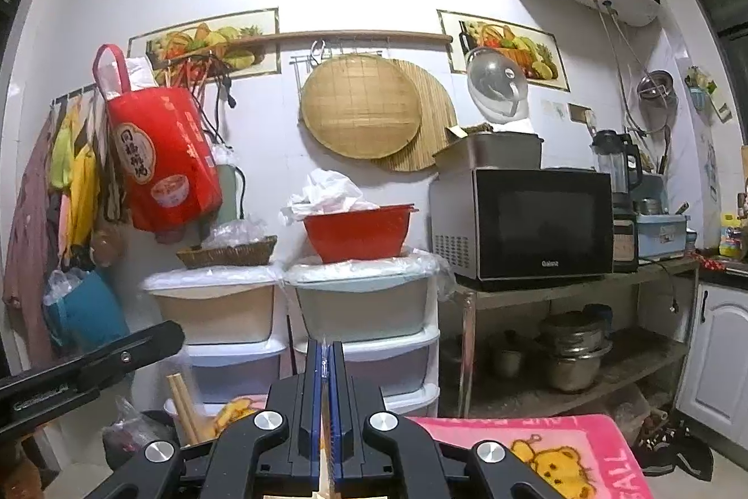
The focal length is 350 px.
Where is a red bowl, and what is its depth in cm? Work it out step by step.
Position in the image: (375, 233)
Edges: (311, 241), (407, 229)
Size in pixels = √((407 − 311)² + (241 − 229)²) = 97 px
True size ≈ 23.5 cm
Distance from the camera = focal length × true size ÷ size in pixels = 350 × 23.5 ÷ 97 = 84.8 cm
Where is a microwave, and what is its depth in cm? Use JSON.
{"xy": [503, 228], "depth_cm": 71.9}
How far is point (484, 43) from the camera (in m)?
1.028
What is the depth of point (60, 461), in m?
1.058
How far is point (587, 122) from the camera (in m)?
1.064
